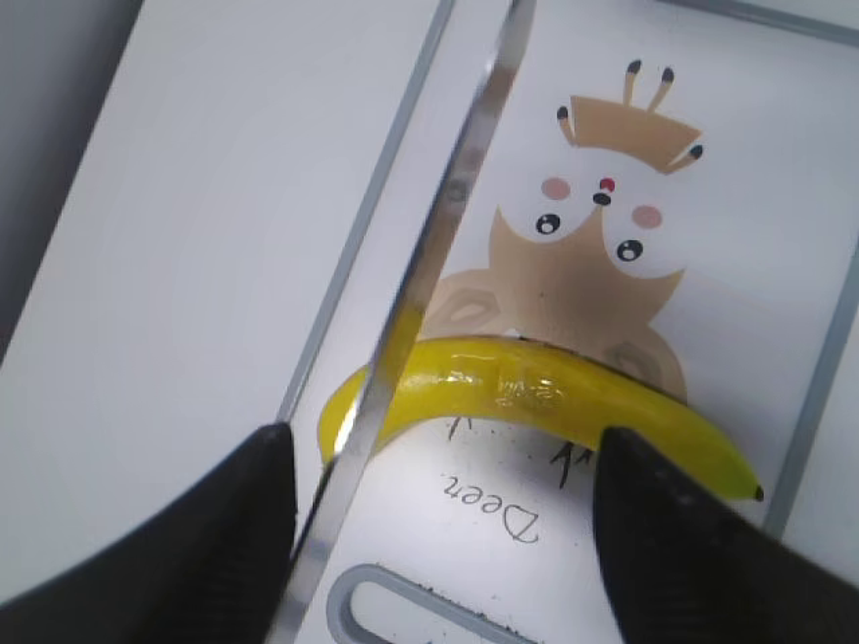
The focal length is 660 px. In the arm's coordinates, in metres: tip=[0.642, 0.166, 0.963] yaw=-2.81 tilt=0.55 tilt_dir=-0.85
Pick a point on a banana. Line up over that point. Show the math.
Banana: at (536, 396)
Where the gripper would land: (531, 433)
Offset right in the image ≈ 0.005 m
Offset up in the image ≈ 0.017 m
Image right, in the arm's axes = (cos(yaw), sin(yaw)) = (cos(-2.81), sin(-2.81)) = (-0.946, -0.326)
Image up, in the arm's axes = (-sin(yaw), cos(yaw)) = (0.326, -0.946)
Move = offset right · image right + offset up · image up = 0.005 · (-0.946, -0.326) + 0.017 · (0.326, -0.946) = (0.001, -0.018) m
Target = tip + move = (0.642, 0.166) + (0.001, -0.018) = (0.643, 0.148) m
Distance to move = √(0.001² + (-0.018)²) = 0.018 m
Lined up before moving (within 0.02 m)? 0.018 < 0.02, so yes
